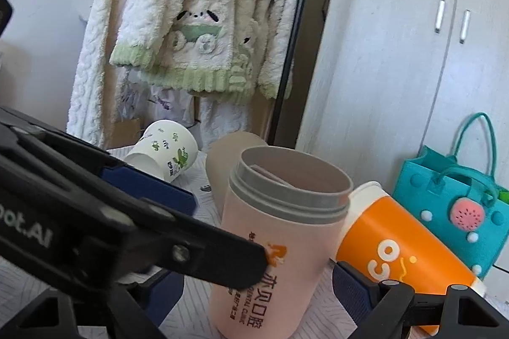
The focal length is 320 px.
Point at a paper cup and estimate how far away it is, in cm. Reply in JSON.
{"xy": [167, 149], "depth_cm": 31.5}
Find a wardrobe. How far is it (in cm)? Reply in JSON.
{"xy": [460, 11], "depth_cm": 57.7}
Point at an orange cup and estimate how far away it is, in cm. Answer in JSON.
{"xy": [383, 242], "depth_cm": 21.9}
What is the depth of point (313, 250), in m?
0.14
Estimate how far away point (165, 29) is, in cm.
57.5
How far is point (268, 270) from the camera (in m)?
0.14
